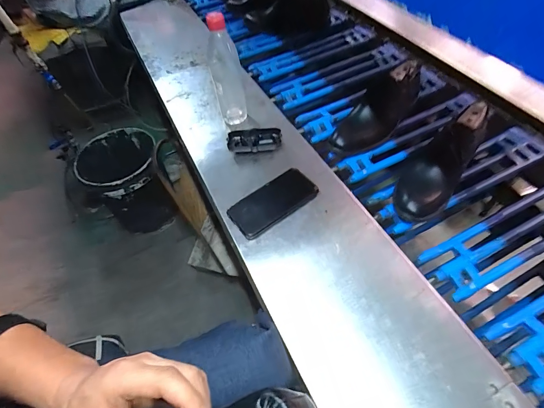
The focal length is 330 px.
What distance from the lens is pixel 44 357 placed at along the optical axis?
0.975ft

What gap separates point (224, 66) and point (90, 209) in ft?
4.052

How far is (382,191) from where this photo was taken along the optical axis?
63.8cm

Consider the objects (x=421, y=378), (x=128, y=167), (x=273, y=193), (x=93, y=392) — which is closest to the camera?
(x=93, y=392)

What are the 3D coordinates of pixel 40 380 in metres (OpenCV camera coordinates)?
(-0.197, 0.150, 0.277)

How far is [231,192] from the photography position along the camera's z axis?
2.449ft

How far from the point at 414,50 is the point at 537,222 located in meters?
0.629

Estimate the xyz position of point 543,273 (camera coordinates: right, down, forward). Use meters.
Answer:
(0.612, 0.155, 0.734)

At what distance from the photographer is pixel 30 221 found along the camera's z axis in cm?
159.5

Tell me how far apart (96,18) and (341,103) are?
1.329 m

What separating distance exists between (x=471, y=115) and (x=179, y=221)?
119.9 cm

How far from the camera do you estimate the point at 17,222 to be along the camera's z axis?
161.7cm

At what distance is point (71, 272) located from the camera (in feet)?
4.742

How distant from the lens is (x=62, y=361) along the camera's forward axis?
297 millimetres

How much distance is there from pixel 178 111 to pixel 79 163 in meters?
0.804

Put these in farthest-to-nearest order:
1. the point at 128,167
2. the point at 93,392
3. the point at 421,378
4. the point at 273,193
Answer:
1. the point at 128,167
2. the point at 273,193
3. the point at 421,378
4. the point at 93,392

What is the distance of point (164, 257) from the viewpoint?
4.552 feet

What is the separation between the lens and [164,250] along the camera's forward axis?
54.84 inches

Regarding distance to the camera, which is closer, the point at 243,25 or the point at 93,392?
the point at 93,392

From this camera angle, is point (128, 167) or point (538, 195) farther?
point (128, 167)

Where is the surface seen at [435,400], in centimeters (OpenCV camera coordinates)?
(20.0, 24.1, 40.0)

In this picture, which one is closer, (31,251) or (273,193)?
(273,193)

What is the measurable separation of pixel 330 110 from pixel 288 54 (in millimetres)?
286
